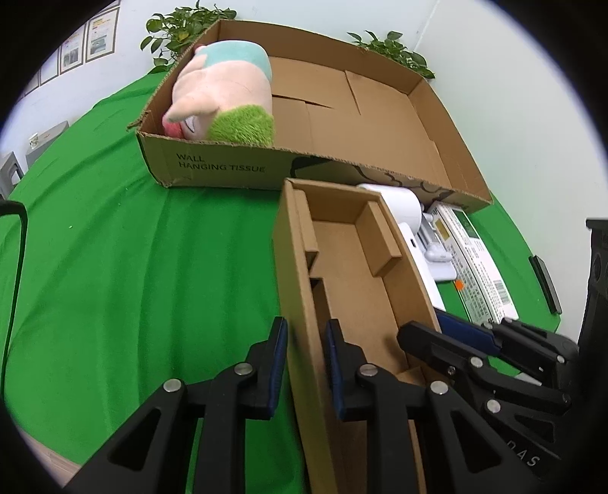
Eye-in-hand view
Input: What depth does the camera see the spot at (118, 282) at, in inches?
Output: About 5.5 in
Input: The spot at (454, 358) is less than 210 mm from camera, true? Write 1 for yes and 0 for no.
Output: 1
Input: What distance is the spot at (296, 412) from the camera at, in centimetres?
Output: About 12.0 cm
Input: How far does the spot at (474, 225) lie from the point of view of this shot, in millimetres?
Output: About 353 mm
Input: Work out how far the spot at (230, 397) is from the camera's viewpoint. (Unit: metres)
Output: About 0.060 m
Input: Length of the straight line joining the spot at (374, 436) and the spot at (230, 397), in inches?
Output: About 1.7 in
